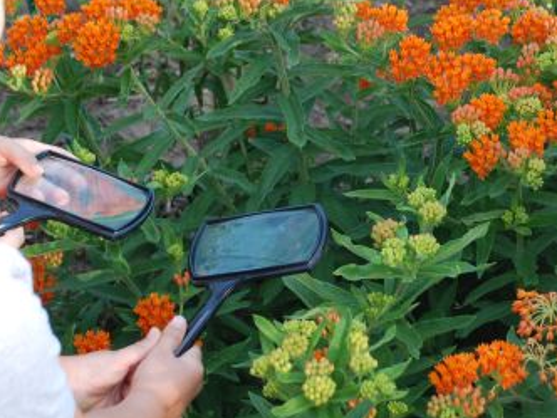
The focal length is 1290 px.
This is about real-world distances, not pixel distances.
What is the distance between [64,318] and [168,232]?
0.41 m

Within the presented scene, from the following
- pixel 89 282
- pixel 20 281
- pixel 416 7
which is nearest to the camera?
pixel 20 281

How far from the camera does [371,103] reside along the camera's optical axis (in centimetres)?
276

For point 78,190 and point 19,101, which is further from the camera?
point 19,101

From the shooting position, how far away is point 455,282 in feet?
7.57

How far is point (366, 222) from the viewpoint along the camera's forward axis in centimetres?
248

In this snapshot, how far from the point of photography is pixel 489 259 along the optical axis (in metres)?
2.35

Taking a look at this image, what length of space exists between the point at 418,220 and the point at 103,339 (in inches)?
22.2

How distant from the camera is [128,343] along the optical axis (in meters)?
2.47

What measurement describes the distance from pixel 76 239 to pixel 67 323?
0.30 m

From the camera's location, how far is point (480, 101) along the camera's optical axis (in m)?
2.18

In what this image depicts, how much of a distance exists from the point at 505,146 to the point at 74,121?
0.87 meters

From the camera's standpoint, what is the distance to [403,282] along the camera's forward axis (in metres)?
1.92

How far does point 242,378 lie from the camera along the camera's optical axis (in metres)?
2.45

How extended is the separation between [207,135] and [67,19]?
936 millimetres

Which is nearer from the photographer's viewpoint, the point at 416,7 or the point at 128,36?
the point at 128,36

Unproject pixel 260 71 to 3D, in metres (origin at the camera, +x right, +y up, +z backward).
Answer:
(-0.03, 0.27, -2.52)

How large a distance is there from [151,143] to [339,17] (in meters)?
0.46

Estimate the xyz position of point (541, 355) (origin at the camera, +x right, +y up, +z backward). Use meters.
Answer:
(0.38, -0.21, -1.86)

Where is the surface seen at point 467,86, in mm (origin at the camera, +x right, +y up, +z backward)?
(344, 223, -2331)

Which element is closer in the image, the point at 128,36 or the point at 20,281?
the point at 20,281

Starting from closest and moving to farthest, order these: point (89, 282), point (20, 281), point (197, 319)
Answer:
1. point (20, 281)
2. point (197, 319)
3. point (89, 282)

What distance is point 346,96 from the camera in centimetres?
329
